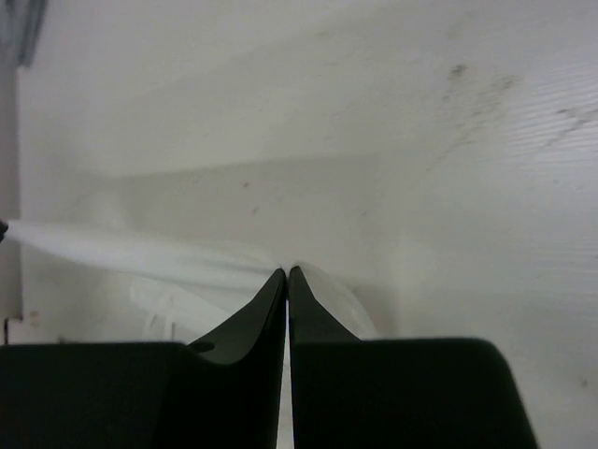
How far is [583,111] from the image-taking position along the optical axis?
0.664 ft

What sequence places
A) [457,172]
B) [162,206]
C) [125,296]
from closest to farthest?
[457,172] → [162,206] → [125,296]

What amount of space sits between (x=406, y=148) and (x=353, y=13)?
4.43 inches

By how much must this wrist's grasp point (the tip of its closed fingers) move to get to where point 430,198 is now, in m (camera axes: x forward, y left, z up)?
(0.100, -0.093, 0.039)

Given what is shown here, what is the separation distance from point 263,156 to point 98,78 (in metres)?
0.299

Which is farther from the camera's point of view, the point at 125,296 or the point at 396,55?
the point at 125,296

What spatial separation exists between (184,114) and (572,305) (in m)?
0.364

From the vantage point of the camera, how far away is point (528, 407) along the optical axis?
0.726ft

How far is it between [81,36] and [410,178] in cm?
49.2

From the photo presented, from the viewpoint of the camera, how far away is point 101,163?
0.471 metres

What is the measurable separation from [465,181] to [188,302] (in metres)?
0.283

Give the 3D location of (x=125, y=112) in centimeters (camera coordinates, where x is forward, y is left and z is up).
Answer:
(43.8, 21.0, 13.8)

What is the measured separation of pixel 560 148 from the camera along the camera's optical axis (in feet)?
0.684

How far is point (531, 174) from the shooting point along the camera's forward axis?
0.711ft

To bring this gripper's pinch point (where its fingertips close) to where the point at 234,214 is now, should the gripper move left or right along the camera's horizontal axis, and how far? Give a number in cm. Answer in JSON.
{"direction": "left", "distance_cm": 5.8}

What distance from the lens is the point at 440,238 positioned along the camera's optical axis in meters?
0.246

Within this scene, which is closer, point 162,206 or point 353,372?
point 353,372

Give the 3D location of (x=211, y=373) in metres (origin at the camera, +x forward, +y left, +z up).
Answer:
(0.042, 0.010, -0.017)

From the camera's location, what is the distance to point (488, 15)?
226mm

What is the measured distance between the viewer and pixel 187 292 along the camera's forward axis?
37.6cm

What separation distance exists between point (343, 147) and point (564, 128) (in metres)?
0.140

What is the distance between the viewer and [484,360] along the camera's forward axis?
0.107 ft

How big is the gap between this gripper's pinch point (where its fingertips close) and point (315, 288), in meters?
0.149

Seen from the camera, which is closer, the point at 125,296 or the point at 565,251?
the point at 565,251

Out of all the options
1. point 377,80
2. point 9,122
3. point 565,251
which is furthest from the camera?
point 9,122

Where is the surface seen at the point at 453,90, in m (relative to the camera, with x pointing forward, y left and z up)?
(0.238, -0.100, 0.090)

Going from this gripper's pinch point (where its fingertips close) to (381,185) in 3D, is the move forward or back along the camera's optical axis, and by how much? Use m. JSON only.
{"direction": "forward", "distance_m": 0.118}
